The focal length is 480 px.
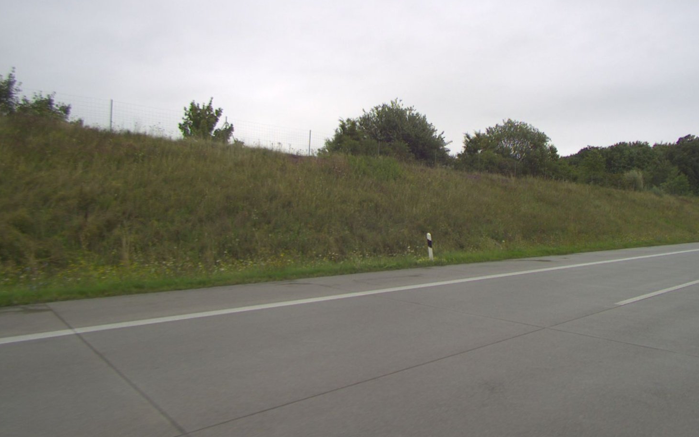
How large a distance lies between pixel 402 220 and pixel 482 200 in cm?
996

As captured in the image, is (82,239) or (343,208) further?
(343,208)

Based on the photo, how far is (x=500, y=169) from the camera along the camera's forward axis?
4208cm

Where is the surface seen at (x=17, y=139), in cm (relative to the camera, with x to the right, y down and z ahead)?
(-1157, -265, 1713)

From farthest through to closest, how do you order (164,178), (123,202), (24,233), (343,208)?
(343,208) > (164,178) > (123,202) > (24,233)

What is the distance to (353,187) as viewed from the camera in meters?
24.5

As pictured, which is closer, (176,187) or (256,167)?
(176,187)

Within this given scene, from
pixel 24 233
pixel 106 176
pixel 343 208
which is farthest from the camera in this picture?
pixel 343 208

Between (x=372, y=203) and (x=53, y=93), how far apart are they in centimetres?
2172

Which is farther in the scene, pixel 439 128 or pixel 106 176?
pixel 439 128

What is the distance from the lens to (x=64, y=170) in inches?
640

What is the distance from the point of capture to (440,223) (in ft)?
76.3

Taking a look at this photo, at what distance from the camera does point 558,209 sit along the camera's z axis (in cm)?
3436

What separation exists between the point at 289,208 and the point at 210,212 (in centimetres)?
353

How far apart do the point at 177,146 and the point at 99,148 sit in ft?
12.7

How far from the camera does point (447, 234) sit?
73.7 feet

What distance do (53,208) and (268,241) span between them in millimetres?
6175

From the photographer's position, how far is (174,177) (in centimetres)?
1833

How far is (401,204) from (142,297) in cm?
1650

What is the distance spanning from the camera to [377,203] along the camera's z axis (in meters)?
23.1

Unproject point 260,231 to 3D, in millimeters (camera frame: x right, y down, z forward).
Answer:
(-3014, 416, 16520)

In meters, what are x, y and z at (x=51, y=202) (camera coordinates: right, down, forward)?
(-8.78, -0.44, 14.47)

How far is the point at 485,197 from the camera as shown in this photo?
3058 centimetres
